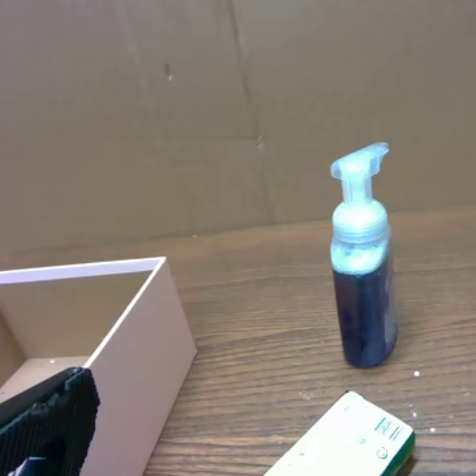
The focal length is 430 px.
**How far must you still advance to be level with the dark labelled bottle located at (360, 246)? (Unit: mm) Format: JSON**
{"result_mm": 206}

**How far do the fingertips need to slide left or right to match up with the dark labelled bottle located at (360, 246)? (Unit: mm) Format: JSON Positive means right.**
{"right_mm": 46}

